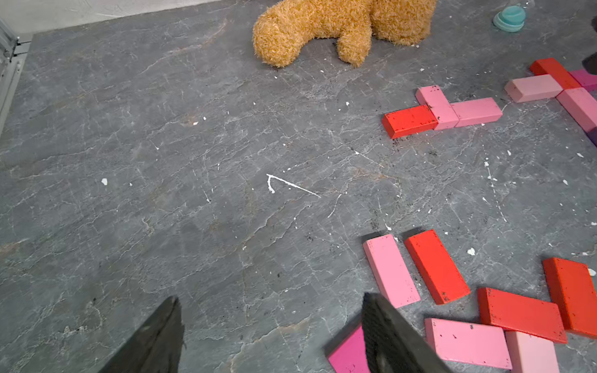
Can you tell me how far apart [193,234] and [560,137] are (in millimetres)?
453

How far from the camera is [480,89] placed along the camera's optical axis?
39.9 cm

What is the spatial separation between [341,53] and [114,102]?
1.116ft

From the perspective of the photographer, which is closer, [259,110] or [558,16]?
[259,110]

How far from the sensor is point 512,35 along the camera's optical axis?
448mm

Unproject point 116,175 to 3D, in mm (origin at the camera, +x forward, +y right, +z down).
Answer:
(314, -223, -12)

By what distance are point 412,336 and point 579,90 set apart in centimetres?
47.8

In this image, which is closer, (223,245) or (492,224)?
(223,245)

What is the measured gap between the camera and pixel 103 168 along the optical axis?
318 millimetres

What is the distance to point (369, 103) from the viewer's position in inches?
14.96

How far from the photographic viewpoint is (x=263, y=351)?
25.1cm

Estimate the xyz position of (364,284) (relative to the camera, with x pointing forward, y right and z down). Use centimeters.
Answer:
(28.0, 6.2, 8.7)

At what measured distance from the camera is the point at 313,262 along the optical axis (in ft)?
0.937

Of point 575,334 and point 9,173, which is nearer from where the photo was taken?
point 575,334

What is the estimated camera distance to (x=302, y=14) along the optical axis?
0.364 metres

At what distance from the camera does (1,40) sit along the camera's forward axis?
1.382 ft

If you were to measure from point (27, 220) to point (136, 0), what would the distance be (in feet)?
1.319
